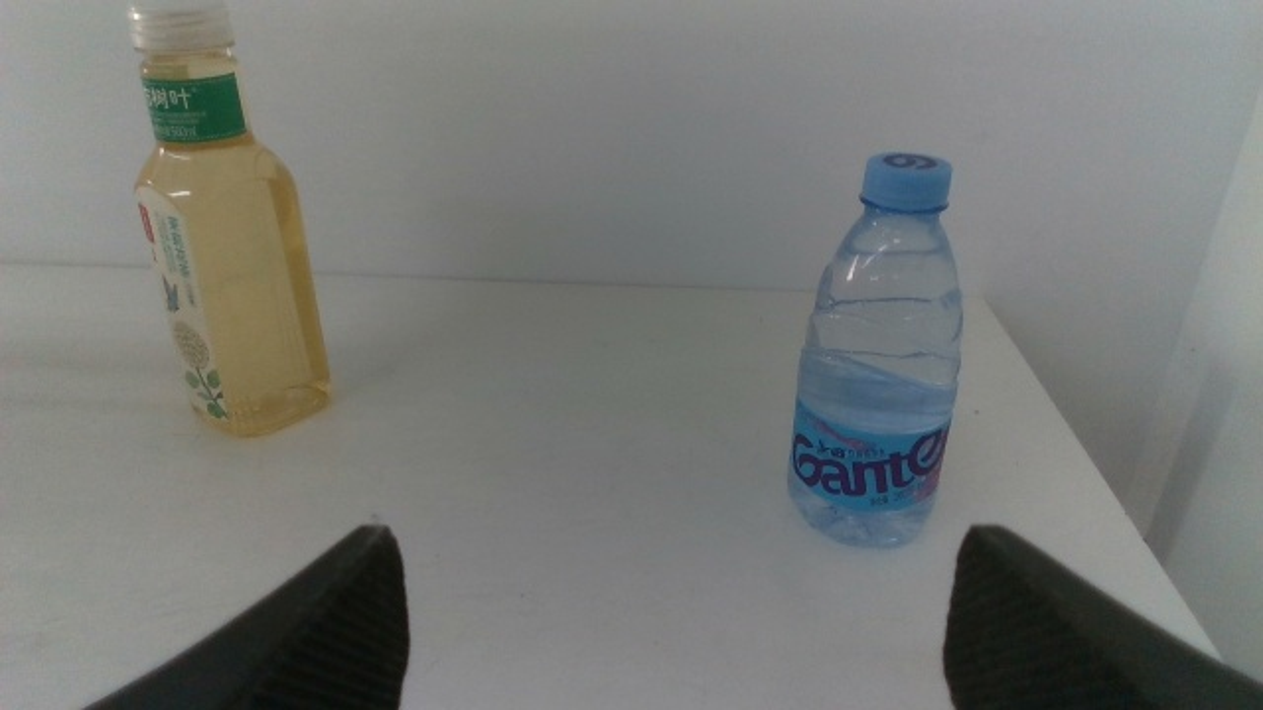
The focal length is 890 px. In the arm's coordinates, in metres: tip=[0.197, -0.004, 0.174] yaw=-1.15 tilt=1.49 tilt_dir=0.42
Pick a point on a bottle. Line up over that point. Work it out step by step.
Bottle: pixel (879, 363)
Going straight down, the gripper lands: below the image
Gap right in the image ≈ 0.091 m
Gap up in the image ≈ 0.225 m
Image right, in the arm's axes = (cos(yaw), sin(yaw)) = (cos(-1.15), sin(-1.15)) = (0.408, -0.913)
Image up, in the arm's axes = (-sin(yaw), cos(yaw)) = (0.913, 0.408)
Move = gap right * image right + gap up * image up = 0.091 * (0.408, -0.913) + 0.225 * (0.913, 0.408) = (0.243, 0.009) m
Target = tip + move = (0.197, -0.004) + (0.243, 0.009) = (0.440, 0.005) m
Distance to move = sqrt(0.243^2 + 0.009^2) = 0.243 m
Lined up to begin with (within 0.02 m)? 0.243 >= 0.02, so no
